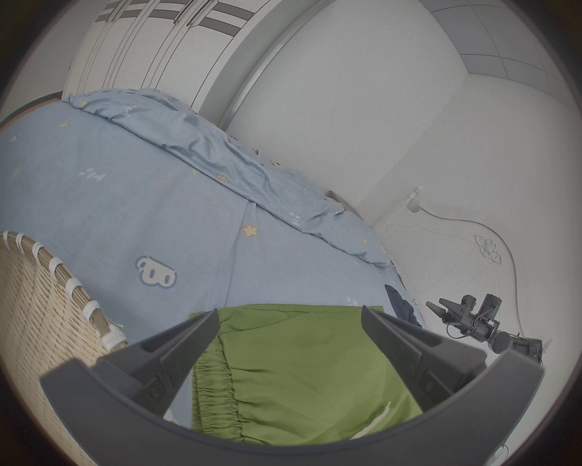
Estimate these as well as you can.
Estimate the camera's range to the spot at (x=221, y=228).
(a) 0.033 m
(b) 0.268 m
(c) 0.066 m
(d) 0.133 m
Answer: (b) 0.268 m
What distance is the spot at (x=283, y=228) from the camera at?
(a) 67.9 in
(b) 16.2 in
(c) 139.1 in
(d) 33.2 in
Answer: (b) 16.2 in
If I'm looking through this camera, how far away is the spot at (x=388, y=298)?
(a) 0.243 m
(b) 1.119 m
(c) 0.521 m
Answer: (c) 0.521 m
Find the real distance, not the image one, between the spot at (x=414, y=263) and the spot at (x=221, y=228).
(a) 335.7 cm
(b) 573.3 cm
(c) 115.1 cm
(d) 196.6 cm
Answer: (c) 115.1 cm
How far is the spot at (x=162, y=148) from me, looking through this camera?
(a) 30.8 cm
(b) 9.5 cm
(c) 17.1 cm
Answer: (a) 30.8 cm
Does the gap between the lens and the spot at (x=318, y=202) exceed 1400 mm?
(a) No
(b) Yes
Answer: (a) No
